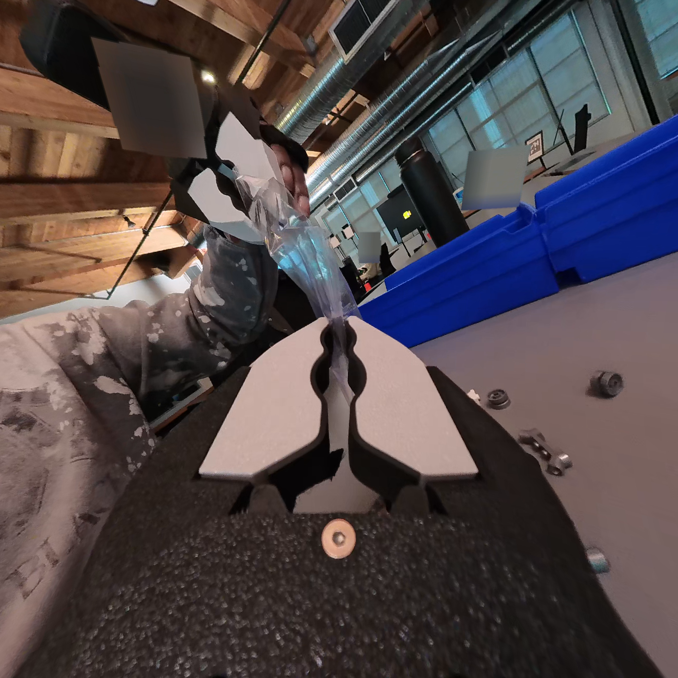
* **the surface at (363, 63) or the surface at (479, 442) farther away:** The surface at (363, 63)
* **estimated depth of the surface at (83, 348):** 14.5 inches
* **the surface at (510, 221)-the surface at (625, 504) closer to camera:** The surface at (625, 504)
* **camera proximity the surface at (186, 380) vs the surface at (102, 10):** The surface at (186, 380)
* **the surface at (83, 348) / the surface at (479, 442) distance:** 18.5 inches
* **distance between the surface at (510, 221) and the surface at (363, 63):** 142.3 inches
